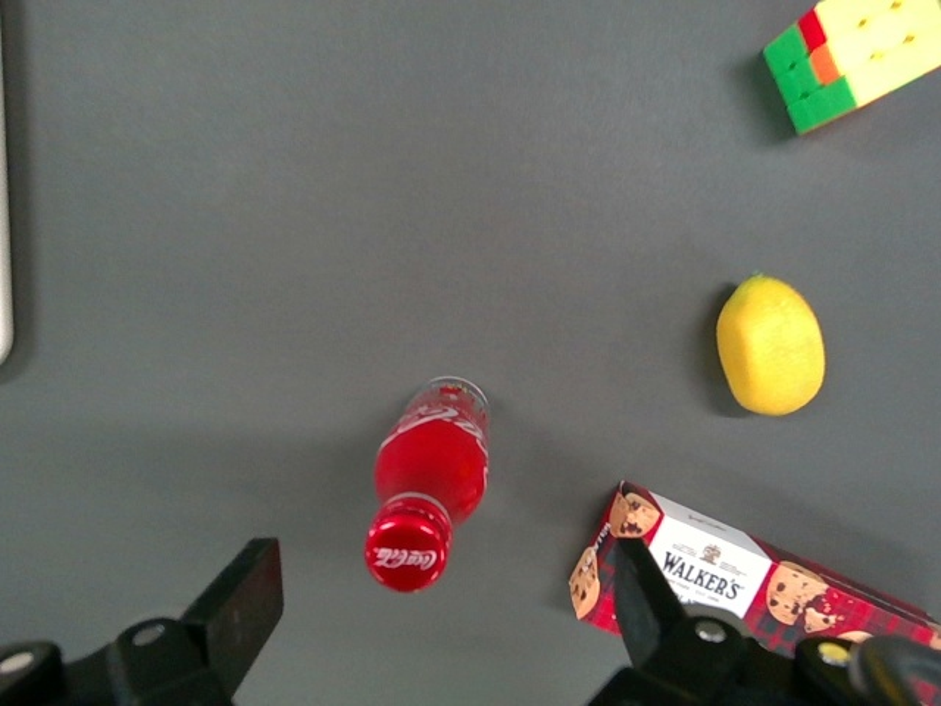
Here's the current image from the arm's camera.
Holding which one near the lens would still let the robot see more of the scene, the red cap at pixel [409, 533] or the yellow lemon? Format: JSON
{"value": "the red cap"}
If the yellow lemon and the red cap at pixel [409, 533] swapped places, which one would move rightward in the picture, the yellow lemon or the red cap at pixel [409, 533]? Format: JSON
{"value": "the red cap"}
If you rescaled a life-size picture of the red cap at pixel [409, 533] to the real size of the yellow lemon, would it get smaller? Format: JSON
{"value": "no"}
With only leftward moves allowed in the camera's view, which of the yellow lemon or the small red coke bottle at pixel [433, 455] should be moved to close the gap between them? Format: JSON
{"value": "the yellow lemon"}
If you index the photo as a matrix with rows counted from the top, does the small red coke bottle at pixel [433, 455] sit in an earlier row than the yellow lemon? Format: JSON
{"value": "no"}
When rendering a z-buffer whose values increase with distance from the camera, which has the smaller value, the red cap at pixel [409, 533] or the yellow lemon? Format: JSON
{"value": "the red cap"}
